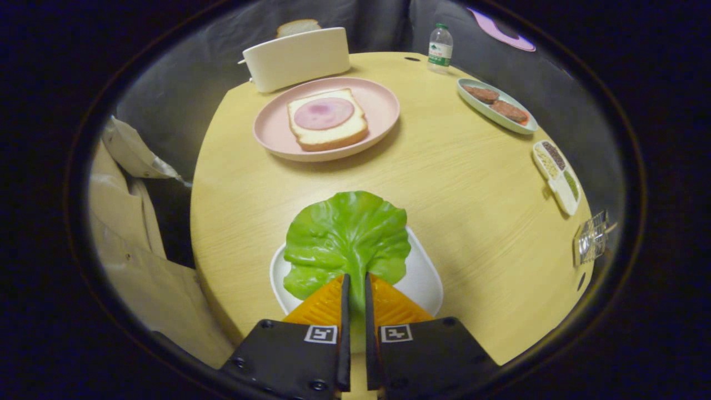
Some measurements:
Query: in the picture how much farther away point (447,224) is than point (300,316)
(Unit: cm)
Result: 10.2 cm
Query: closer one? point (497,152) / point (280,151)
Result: point (280,151)
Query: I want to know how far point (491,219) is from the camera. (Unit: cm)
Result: 17.6 cm
